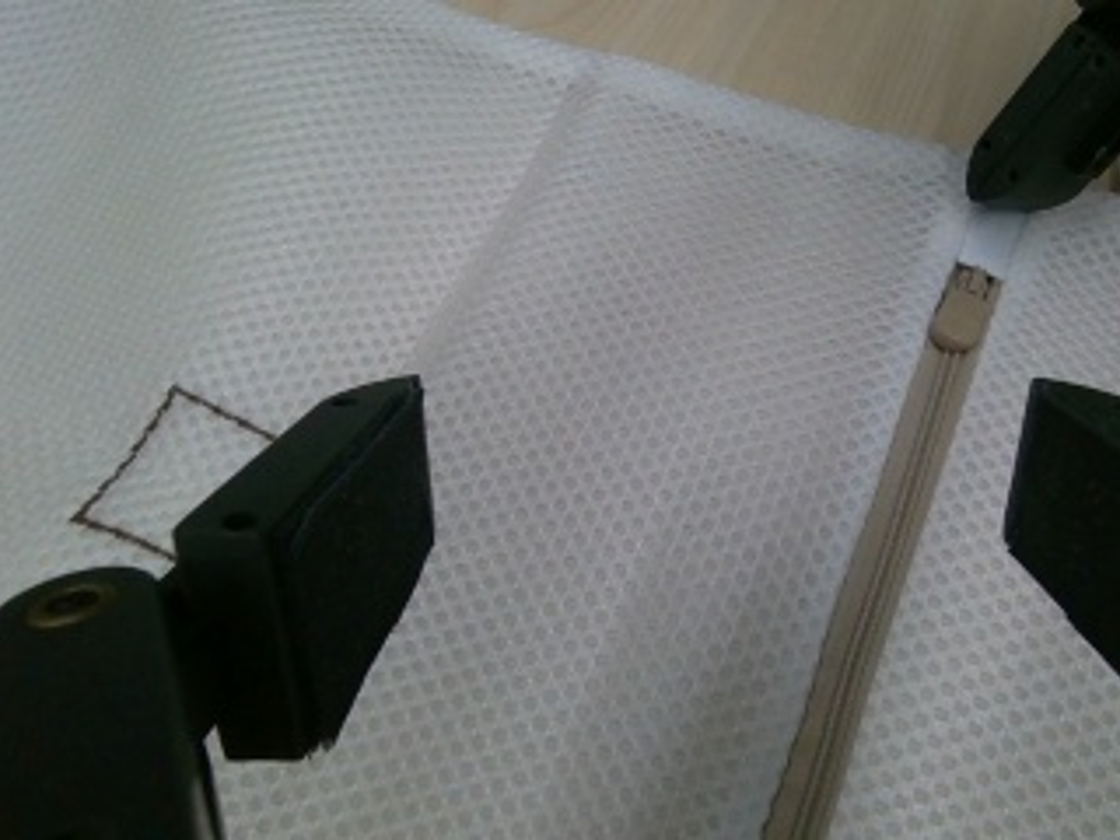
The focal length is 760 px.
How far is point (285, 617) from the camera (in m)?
0.068
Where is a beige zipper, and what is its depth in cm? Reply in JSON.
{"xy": [908, 474], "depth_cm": 16.7}
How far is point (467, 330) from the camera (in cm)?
17.8
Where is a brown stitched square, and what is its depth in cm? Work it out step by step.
Location: (155, 463)
Edges: (126, 539), (222, 410)
Apparent size = √((222 − 126)² + (539 − 410)²) = 161 px
True size ≈ 3.3 cm
Depth = focal length × true size / apparent size = 760 × 3.3 / 161 = 15.6 cm
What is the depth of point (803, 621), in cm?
15.4
